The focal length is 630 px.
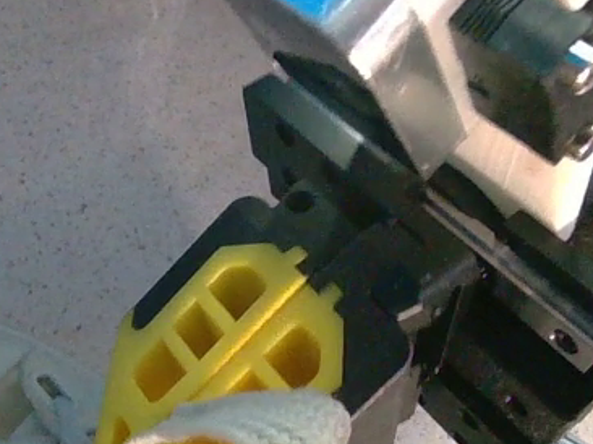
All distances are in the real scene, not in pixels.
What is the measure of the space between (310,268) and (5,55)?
16.86 inches

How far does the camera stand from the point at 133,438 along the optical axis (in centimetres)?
12.2

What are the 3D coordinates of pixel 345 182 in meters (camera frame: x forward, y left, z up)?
(0.135, -0.011, 0.008)

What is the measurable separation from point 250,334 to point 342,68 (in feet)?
0.202

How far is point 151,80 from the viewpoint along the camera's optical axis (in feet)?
1.733

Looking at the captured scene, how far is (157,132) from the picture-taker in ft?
1.572

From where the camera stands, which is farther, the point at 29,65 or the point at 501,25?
the point at 29,65

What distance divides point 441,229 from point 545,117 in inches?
1.66

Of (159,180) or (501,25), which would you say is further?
(159,180)

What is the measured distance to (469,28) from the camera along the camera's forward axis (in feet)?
0.244

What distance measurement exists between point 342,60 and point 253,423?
0.054 meters

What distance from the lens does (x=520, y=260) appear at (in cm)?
12.3

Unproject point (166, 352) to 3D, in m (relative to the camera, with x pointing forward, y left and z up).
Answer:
(0.130, 0.027, -0.027)

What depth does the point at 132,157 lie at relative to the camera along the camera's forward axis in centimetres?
44.4

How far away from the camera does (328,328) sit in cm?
11.8

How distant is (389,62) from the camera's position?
0.246ft

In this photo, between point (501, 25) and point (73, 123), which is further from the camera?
point (73, 123)
